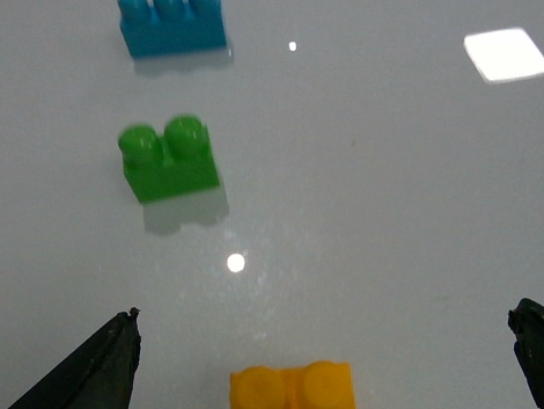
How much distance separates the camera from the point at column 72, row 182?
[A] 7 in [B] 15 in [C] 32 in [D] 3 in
B

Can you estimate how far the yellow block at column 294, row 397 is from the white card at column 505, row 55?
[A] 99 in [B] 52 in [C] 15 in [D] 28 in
C

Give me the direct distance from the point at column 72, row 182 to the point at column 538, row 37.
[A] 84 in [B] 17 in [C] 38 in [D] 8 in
B

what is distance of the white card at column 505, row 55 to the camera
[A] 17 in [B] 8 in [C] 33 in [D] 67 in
A

